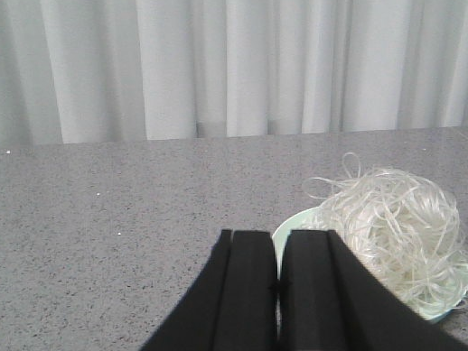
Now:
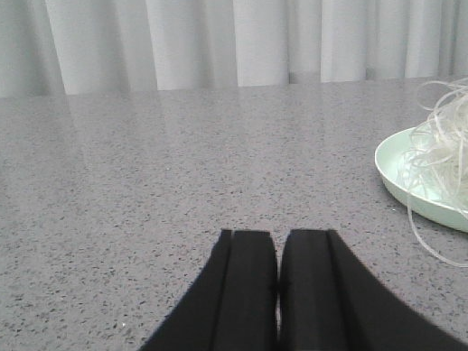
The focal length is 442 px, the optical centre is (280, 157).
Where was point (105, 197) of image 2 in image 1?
[20, 295]
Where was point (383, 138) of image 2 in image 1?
[279, 212]
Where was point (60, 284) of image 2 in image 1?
out of view
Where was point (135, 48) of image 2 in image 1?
[39, 98]
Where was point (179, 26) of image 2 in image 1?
[85, 80]
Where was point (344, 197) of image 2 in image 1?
hidden
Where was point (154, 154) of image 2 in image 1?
[65, 236]
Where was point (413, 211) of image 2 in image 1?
hidden
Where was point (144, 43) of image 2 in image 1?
[47, 94]
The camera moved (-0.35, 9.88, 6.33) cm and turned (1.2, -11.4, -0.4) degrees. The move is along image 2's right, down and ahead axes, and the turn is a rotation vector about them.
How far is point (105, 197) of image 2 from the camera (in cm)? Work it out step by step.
In image 1: (20, 295)
Lens distortion: small
With the camera's turn undone = (20, 295) rotated by (-1.2, 11.4, 0.4) degrees = (125, 291)
Parallax in y = 291 − 197 = 94 px
Pixels from centre = 291 − 157 = 134 px
Depth = (focal length × move down − pixels from centre × move ahead) / parallax = (442 × 9.88 − 134 × 6.33) / 94 = (4366.96 − 848.22) / 94 = 3518.74 / 94 = 37.4 cm
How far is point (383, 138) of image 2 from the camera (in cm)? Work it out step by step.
In image 1: (279, 212)
Lens distortion: small
With the camera's turn undone = (279, 212) rotated by (-1.2, 11.4, 0.4) degrees = (368, 223)
Parallax in y = 223 − 138 = 85 px
Pixels from centre = 223 − 157 = 66 px
Depth = (focal length × move down − pixels from centre × move ahead) / parallax = (442 × 9.88 − 66 × 6.33) / 85 = (4366.96 − 417.78) / 85 = 3949.18 / 85 = 46.5 cm
